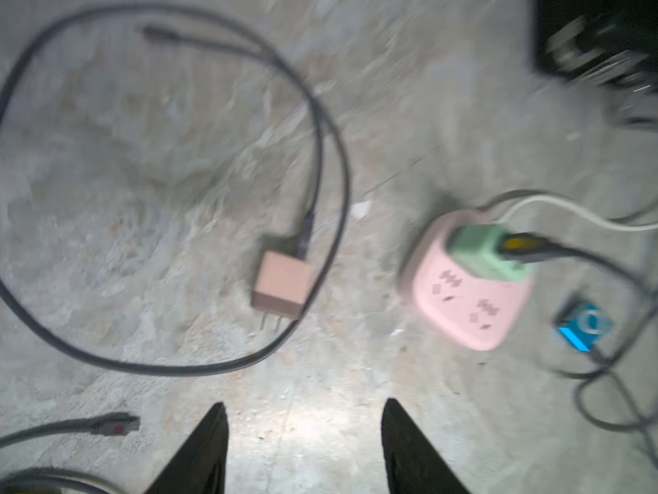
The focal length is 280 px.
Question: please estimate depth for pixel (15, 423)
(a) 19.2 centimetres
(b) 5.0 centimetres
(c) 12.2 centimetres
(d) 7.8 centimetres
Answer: a

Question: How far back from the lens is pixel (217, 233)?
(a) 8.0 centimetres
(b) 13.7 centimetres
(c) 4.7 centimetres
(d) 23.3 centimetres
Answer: d

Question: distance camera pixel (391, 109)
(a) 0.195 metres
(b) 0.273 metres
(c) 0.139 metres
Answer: b

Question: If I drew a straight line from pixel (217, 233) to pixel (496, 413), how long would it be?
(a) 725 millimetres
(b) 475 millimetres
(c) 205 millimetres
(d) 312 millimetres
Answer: d

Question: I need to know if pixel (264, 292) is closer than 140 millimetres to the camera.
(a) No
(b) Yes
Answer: a

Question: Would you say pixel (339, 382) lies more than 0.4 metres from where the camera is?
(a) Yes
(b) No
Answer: b

